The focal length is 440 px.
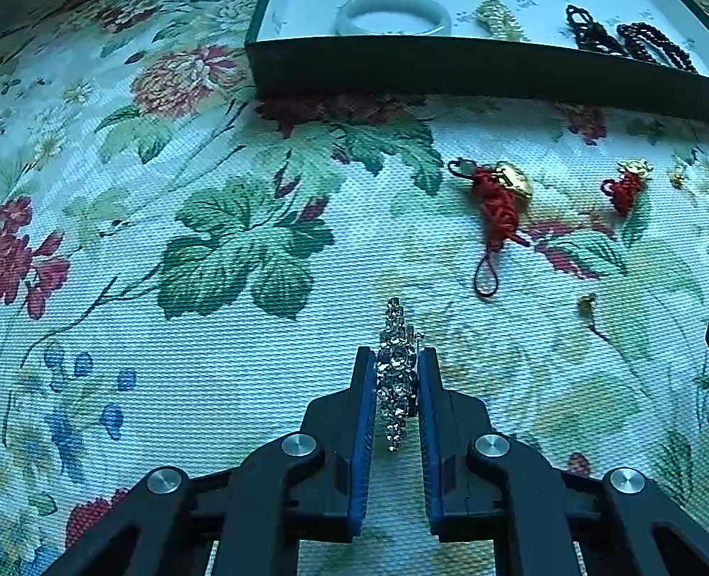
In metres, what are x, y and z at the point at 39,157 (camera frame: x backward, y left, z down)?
(-0.196, 0.186, -0.070)

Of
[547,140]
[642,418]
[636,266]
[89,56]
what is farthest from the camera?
[89,56]

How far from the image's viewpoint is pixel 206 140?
0.625 ft

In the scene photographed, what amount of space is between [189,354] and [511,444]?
0.374 feet

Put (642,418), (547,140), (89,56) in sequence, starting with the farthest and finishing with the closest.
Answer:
(89,56) > (547,140) > (642,418)

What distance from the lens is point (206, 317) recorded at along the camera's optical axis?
15.2 cm

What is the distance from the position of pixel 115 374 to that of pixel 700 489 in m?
0.223

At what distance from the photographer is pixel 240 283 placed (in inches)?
6.21

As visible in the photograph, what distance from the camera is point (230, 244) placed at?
16.5 centimetres

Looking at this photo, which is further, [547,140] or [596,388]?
[547,140]

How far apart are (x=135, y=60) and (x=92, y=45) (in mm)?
67

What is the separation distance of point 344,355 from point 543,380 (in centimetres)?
6.9

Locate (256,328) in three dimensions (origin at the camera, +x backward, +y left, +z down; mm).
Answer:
(-150, 34, 14)

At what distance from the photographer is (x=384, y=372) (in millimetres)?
118

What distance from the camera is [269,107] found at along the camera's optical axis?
7.82 inches

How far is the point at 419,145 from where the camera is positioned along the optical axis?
18.4 centimetres

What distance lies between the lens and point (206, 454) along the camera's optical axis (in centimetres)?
13.1

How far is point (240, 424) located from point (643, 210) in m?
0.190

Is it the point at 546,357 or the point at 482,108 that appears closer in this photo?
the point at 546,357

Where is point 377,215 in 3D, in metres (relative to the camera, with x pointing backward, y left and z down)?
(-0.168, -0.009, -0.028)

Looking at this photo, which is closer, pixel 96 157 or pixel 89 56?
pixel 96 157

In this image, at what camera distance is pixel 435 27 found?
0.726 ft

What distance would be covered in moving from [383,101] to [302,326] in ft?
0.387
